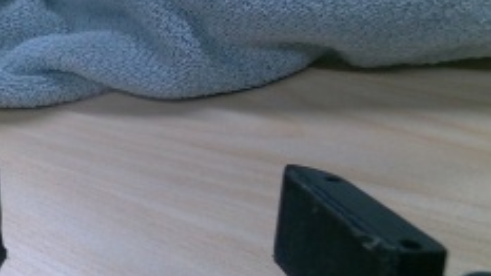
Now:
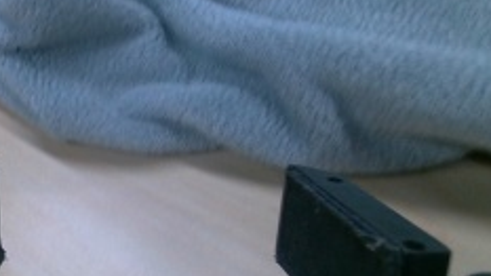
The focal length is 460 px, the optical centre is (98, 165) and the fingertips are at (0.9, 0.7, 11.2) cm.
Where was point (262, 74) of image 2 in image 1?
[126, 11]
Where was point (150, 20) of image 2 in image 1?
out of view
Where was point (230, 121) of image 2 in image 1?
[104, 58]
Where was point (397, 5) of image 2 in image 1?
out of view
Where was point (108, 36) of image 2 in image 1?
out of view
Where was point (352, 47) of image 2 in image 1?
out of view
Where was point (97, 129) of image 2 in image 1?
out of view
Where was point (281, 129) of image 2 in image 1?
[150, 59]
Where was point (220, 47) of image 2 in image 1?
out of view
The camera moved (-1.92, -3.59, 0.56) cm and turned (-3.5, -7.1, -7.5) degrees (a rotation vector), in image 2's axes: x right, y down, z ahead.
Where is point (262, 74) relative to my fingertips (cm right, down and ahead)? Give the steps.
Same point in image 1: (126, 11)
Lens distortion: small
Corrected for the turn = (126, 11) rotated by (3.5, 7.1, 7.5) degrees = (208, -15)
Shift in y = -15 - 74 = -89 px
Pixels from centre = -15 - 165 = -180 px
Depth = (focal length · move down - pixels from centre · move ahead) / shift = (460 · (-3.59) - (-180) · 0.56) / (-89) = (-1651.4 - (-100.8)) / (-89) = -1550.6 / (-89) = 17.4 cm
Right of the camera = (x - centre x) · depth / focal length = (262 - 98) · 17.4 / 460 = 6.2 cm
Down from the camera = (y - centre y) · depth / focal length = (74 - 165) · 17.4 / 460 = -3.4 cm
From the fingertips = (right, down, depth) - fingertips = (6.2, -3.4, 17.4) - (0.9, 0.7, 11.2) = (5.3, -4.1, 6.2) cm
Between the fingers? no
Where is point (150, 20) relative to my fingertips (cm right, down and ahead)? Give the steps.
Same point in image 1: out of view, so can't triangulate
Depth by eye ≈ 20.4 cm
Right of the camera = (x - centre x) · depth / focal length = (150 - 98) · 20.4 / 460 = 2.3 cm
Down from the camera = (y - centre y) · depth / focal length = (20 - 165) · 20.4 / 460 = -6.4 cm
From the fingertips = (right, down, depth) - fingertips = (2.3, -6.4, 20.4) - (0.9, 0.7, 11.2) = (1.4, -7.1, 9.2) cm
Between the fingers? no
